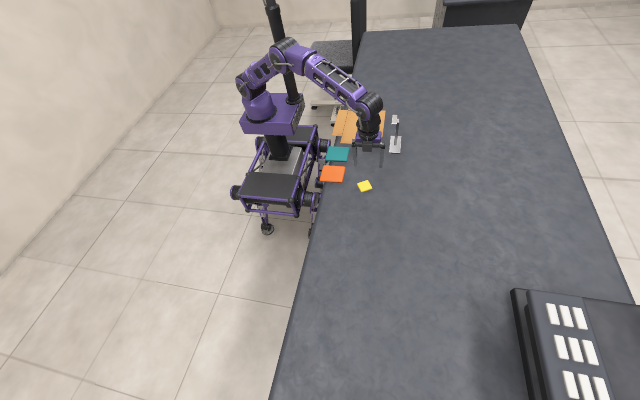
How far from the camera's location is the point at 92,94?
259.3 cm

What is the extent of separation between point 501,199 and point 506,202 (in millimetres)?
19

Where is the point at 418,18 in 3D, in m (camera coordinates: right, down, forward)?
(1.303, -2.401, 3.620)

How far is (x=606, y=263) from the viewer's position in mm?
824

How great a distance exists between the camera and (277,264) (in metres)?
1.820

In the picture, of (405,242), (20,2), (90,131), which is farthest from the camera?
(90,131)

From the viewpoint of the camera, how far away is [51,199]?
2352 millimetres

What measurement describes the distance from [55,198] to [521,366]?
10.856ft

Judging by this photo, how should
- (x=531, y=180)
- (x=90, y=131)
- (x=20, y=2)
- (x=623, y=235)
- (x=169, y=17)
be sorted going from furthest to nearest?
(x=169, y=17)
(x=90, y=131)
(x=20, y=2)
(x=623, y=235)
(x=531, y=180)

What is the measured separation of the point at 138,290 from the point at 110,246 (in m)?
0.522

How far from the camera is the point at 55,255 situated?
2.120 metres

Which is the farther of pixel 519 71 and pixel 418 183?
pixel 519 71

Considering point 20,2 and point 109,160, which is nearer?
point 20,2

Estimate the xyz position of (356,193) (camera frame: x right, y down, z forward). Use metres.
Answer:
(0.147, -0.026, 1.104)

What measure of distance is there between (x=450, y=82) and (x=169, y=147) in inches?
99.77

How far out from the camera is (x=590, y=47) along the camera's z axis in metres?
2.742

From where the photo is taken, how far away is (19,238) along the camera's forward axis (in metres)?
2.168

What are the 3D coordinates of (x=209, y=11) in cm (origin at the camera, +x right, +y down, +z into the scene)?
(-163.8, -279.4, 405.6)

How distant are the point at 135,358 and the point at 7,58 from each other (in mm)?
2345

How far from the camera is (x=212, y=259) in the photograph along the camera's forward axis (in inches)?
75.19

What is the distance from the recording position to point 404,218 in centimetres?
100.7

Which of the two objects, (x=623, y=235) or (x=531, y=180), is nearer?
(x=531, y=180)

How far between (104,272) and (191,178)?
36.94 inches
